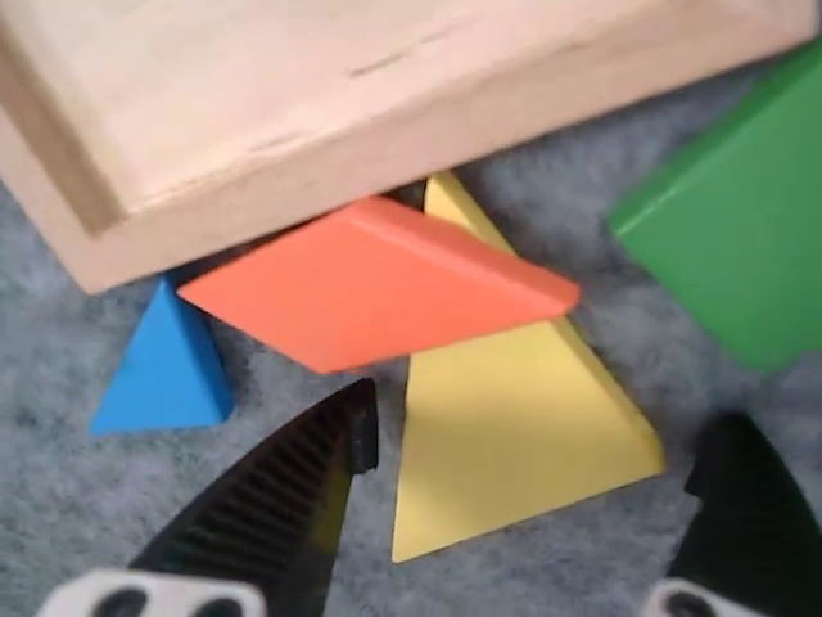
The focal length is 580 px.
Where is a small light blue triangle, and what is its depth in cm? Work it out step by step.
Location: (159, 372)
Opposite edges: (124, 352), (231, 403)
Size in the image = sqrt((231 - 124)**2 + (403 - 352)**2) = 119 px
Physical size ~ 2.4 cm
Depth = focal length * physical size / size in the image = 580 * 2.4 / 119 = 11.7 cm
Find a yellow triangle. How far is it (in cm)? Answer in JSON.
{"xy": [515, 450], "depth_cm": 11.6}
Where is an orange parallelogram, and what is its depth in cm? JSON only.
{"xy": [371, 288], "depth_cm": 9.9}
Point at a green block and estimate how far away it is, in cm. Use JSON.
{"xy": [745, 244], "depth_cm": 8.9}
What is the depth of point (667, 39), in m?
0.08
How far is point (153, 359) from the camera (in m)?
0.12
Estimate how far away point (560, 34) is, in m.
0.08
